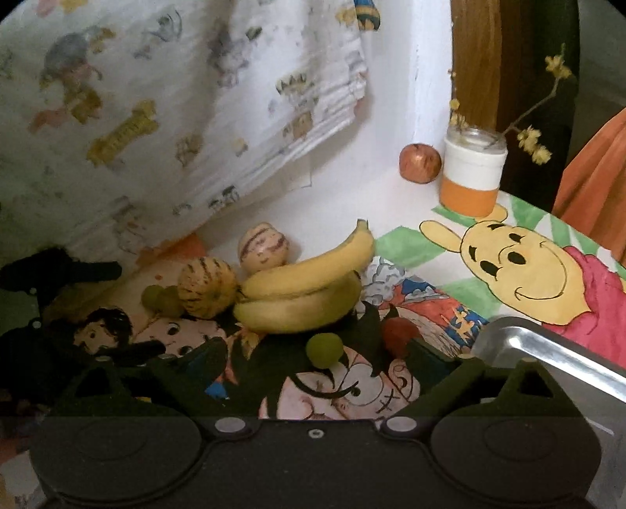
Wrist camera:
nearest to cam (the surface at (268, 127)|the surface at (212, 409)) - the surface at (212, 409)
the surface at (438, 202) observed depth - 14.8 in
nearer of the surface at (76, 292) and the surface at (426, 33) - the surface at (76, 292)
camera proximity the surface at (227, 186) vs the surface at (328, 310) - the surface at (328, 310)
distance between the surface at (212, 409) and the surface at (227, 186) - 10.2 in
